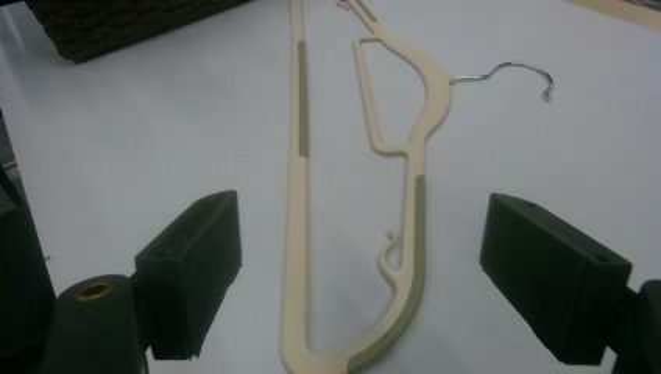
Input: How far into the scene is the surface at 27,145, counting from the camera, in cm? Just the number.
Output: 25.7
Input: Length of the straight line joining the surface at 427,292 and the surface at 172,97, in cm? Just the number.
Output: 24.9
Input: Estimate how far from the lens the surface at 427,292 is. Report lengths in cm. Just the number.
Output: 17.3
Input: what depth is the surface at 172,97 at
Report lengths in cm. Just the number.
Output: 28.3
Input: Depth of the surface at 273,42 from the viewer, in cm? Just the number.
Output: 32.8
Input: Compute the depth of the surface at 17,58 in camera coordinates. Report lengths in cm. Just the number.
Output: 33.1
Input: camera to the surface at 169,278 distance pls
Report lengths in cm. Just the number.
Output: 6.1
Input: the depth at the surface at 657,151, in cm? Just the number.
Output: 22.3
